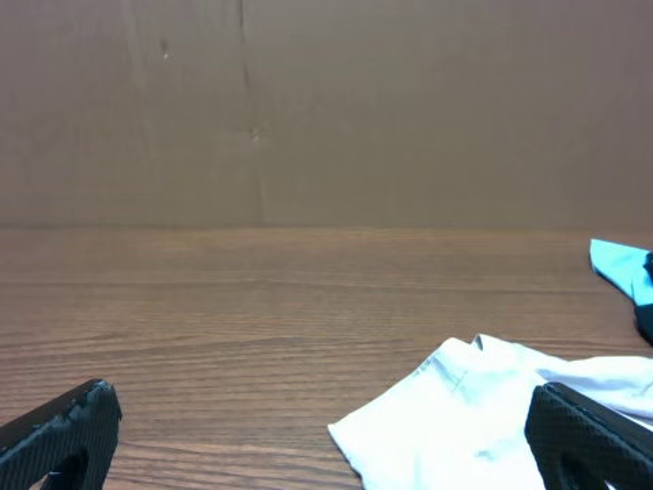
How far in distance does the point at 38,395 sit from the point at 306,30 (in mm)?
463

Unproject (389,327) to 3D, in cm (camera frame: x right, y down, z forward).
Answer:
(6.0, 7.8, 42.2)

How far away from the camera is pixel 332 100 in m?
0.56

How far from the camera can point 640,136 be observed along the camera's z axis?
1.834ft

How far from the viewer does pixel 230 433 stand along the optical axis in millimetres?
314

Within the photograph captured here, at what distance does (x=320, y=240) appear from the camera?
598mm

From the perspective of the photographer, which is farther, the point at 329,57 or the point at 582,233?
the point at 582,233

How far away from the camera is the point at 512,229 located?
2.028 ft

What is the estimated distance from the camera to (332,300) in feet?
1.54

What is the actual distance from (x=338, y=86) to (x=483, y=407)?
1.328 feet

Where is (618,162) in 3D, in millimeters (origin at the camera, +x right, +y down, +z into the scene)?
(381, -108, 575)

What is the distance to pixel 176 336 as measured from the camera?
1.360 feet

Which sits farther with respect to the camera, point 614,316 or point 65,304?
point 65,304

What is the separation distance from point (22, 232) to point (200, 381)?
0.47m

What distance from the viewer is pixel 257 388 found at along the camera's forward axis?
1.157 feet

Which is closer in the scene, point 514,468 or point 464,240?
point 514,468

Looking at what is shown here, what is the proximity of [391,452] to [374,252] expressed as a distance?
30.1 centimetres
